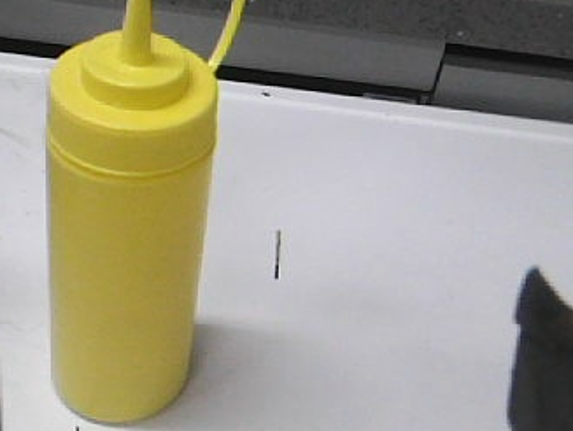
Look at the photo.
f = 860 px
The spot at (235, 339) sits 432 millimeters from the camera.
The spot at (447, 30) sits 560 millimeters from the camera.
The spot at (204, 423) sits 394 millimeters from the camera.
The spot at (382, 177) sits 544 millimeters from the camera.
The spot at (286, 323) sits 445 millimeters from the camera.
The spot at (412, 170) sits 553 millimeters from the camera.
